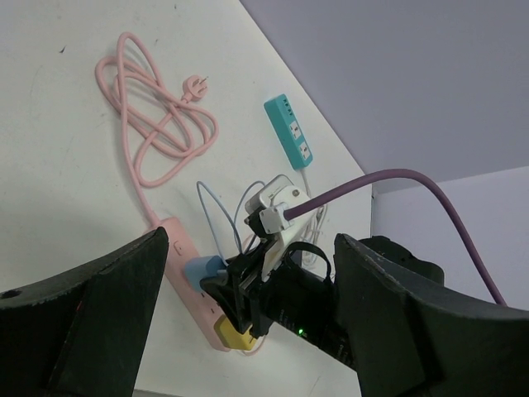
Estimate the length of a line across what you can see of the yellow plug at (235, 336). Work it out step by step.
Physical size: about 5.7 cm
Endpoints: (214, 325), (253, 346)
Apparent size = sqrt((253 - 214)^2 + (346 - 325)^2) = 44 px
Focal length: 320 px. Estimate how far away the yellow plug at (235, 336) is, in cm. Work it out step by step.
Depth = focal length * physical size / apparent size = 320 * 5.7 / 44 = 41.5 cm
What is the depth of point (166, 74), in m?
0.48
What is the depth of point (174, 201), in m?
0.45
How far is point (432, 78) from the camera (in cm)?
71.7
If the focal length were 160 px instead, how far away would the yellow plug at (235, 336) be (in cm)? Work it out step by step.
Depth = focal length * physical size / apparent size = 160 * 5.7 / 44 = 20.7 cm
